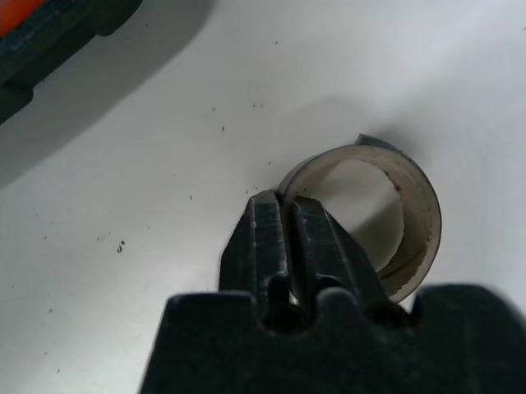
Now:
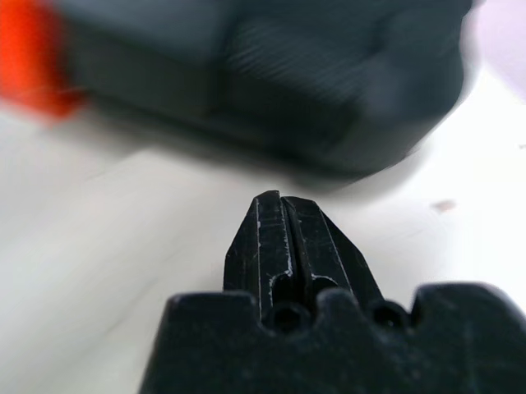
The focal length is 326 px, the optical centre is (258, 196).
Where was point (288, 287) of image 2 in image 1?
on the gripper
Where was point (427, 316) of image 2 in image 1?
on the gripper
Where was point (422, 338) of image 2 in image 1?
on the gripper
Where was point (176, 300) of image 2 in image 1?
on the gripper
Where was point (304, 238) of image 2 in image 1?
on the gripper
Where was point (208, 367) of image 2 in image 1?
on the gripper
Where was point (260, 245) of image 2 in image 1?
on the gripper
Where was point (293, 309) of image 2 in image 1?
on the gripper
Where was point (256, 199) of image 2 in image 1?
on the gripper
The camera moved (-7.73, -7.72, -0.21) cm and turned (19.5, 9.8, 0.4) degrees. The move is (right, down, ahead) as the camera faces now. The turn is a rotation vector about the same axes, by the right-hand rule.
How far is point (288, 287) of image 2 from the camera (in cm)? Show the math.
Same point in image 1: it moves with the camera, so can't triangulate
Estimated depth ≈ 6.4 cm
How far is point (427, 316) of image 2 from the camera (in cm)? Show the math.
Same point in image 1: it moves with the camera, so can't triangulate
Estimated depth ≈ 5.5 cm
